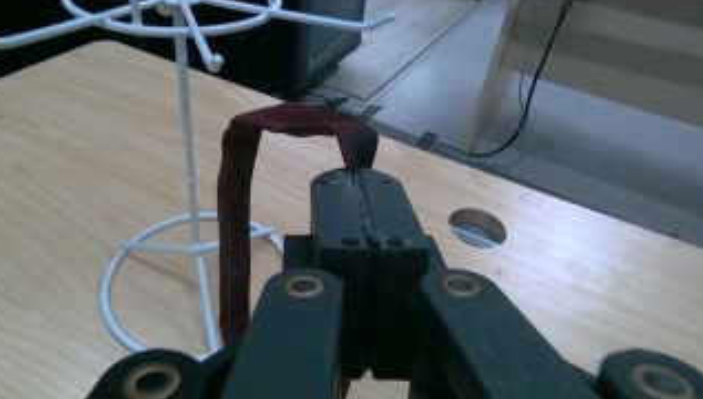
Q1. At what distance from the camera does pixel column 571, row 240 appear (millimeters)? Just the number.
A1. 432

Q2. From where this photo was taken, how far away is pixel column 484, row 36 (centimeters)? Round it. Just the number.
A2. 264

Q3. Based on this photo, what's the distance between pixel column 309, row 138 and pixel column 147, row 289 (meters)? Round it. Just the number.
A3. 0.23

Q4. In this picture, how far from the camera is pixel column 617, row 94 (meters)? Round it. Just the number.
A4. 1.42

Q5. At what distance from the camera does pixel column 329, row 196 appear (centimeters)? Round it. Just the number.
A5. 10

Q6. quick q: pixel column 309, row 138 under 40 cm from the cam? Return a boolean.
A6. false

